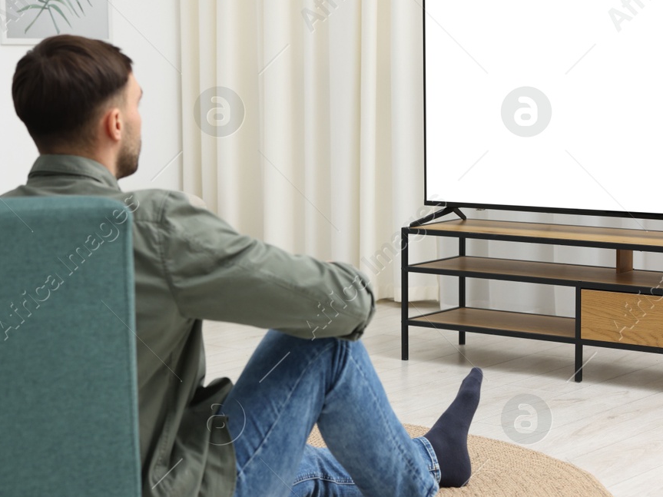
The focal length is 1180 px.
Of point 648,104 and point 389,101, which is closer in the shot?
point 648,104

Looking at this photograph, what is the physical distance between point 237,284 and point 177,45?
3.77m

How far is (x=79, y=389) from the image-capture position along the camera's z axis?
1.41m

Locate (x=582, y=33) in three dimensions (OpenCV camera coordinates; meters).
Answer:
(0.74, -0.64, 3.48)

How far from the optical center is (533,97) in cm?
358

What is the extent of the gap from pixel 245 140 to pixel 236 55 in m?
0.36

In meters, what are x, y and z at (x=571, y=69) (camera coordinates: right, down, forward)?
(0.72, -0.53, 3.51)

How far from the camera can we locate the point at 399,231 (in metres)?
4.72

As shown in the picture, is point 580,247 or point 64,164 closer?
point 64,164

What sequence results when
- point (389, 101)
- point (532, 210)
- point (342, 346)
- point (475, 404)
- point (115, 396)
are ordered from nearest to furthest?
point (115, 396) < point (342, 346) < point (475, 404) < point (532, 210) < point (389, 101)

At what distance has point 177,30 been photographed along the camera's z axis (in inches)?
203

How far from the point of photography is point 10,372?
1359 mm

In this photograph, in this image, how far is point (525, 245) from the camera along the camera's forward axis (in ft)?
14.0

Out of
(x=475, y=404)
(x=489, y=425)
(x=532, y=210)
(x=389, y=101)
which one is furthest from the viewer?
(x=389, y=101)

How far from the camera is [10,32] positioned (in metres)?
4.41

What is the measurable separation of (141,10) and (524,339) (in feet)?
7.17

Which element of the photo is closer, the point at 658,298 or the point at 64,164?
the point at 64,164

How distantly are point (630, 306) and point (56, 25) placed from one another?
8.22 ft

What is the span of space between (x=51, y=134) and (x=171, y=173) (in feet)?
11.7

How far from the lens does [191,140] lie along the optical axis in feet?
17.0

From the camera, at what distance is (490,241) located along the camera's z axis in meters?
4.37

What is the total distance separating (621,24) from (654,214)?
0.56m

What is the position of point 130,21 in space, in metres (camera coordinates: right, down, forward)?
(-0.83, -0.94, 4.94)
